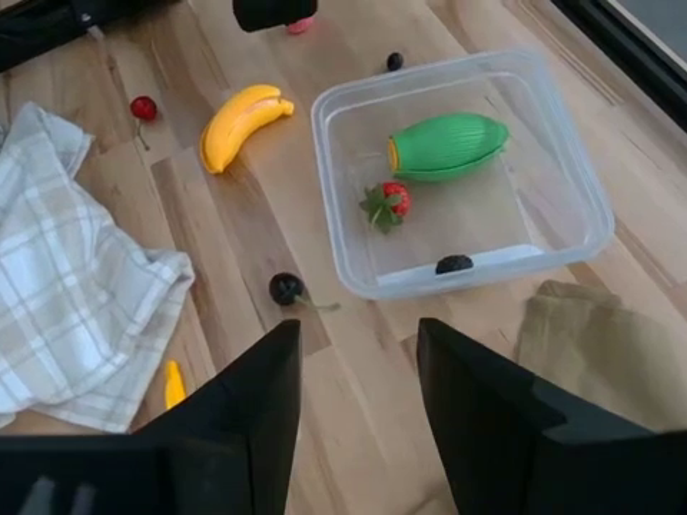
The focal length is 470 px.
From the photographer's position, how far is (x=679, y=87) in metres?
0.372

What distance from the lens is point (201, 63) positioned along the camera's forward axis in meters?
0.468

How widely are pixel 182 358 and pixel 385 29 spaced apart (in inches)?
14.07

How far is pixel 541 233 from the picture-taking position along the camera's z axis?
0.354m

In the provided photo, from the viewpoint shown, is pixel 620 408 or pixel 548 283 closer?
pixel 620 408

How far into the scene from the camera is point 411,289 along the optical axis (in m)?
0.317

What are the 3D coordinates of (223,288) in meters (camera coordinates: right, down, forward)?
(-0.096, 0.025, 0.369)

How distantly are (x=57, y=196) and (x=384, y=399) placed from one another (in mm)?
282

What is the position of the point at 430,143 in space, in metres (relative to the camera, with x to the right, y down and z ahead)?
(0.063, -0.084, 0.346)

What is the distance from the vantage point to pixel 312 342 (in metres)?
0.343

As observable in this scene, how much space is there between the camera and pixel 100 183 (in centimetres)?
42.5

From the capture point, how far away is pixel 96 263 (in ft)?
1.181

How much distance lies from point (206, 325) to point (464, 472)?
0.307 metres

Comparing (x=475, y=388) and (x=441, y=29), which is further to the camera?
(x=441, y=29)

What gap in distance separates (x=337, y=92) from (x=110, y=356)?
10.22 inches

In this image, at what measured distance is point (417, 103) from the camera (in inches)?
16.27

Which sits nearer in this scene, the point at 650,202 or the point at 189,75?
the point at 650,202

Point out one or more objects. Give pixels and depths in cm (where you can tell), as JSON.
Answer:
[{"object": "dark berry", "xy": [455, 263]}, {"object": "clear tupperware", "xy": [463, 170]}, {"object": "strawberry", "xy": [391, 200], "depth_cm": 34.4}, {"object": "red berry", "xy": [145, 106], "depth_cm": 43.3}]
